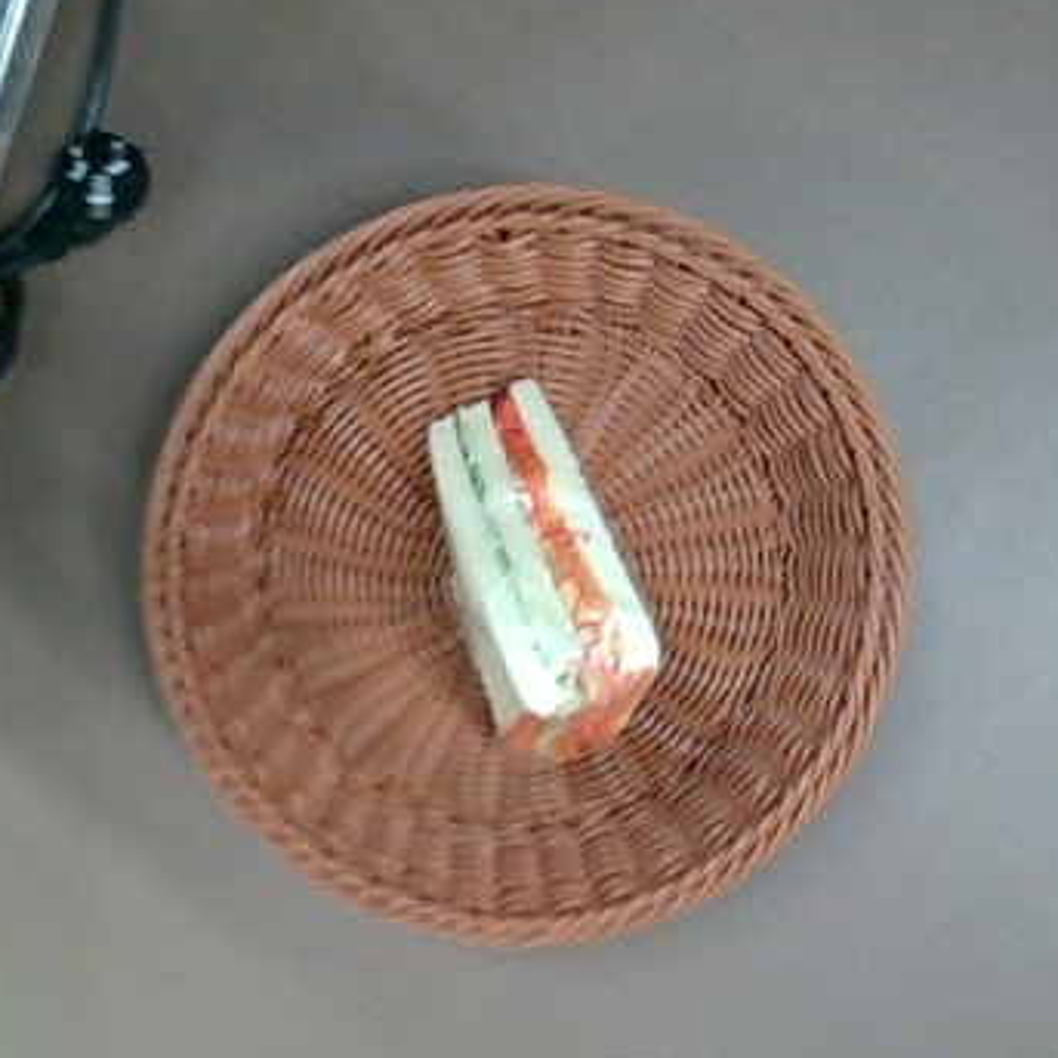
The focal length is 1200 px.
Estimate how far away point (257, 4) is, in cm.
47.1
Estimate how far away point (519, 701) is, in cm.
40.0
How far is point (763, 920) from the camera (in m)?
0.539
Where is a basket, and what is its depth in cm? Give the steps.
Position in the image: (316, 566)
Edge pixels: (187, 736), (868, 396)
Span in pixels = sqrt((868 - 187)^2 + (736 - 396)^2) = 761 px
Actual span ≈ 29.0 cm
Depth = focal length * actual span / span in pixels = 1200 * 29.0 / 761 = 45.7 cm
